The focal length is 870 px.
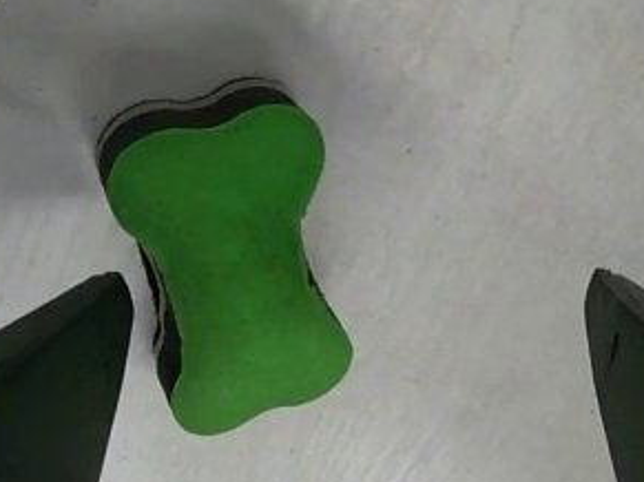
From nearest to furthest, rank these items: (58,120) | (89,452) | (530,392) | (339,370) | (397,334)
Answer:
1. (89,452)
2. (58,120)
3. (339,370)
4. (397,334)
5. (530,392)

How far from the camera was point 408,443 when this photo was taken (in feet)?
0.790

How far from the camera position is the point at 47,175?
163 millimetres

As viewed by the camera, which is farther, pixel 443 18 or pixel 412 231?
pixel 412 231

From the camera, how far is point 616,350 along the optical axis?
0.427ft

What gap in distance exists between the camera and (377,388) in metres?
0.225

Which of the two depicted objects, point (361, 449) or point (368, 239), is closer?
point (368, 239)

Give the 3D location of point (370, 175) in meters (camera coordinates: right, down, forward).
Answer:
(0.011, -0.014, 0.189)

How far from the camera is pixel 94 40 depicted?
0.153 m

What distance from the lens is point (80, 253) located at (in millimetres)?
175

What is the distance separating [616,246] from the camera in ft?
0.754

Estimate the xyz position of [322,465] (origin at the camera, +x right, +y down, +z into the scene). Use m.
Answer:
(0.000, 0.059, 0.232)

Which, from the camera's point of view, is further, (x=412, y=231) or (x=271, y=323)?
(x=412, y=231)

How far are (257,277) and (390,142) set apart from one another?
0.140ft

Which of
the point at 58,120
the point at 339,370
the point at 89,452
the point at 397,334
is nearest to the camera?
the point at 89,452

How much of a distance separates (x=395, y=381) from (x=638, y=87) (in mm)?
95

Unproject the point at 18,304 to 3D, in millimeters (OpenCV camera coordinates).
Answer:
(-60, 12, 176)

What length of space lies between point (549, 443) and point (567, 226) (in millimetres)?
80

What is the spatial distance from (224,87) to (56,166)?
0.113 ft

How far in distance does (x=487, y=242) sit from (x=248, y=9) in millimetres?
87

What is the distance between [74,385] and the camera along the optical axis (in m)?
0.127

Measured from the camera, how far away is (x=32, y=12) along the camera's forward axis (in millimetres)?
146

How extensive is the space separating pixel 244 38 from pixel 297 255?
0.043 meters
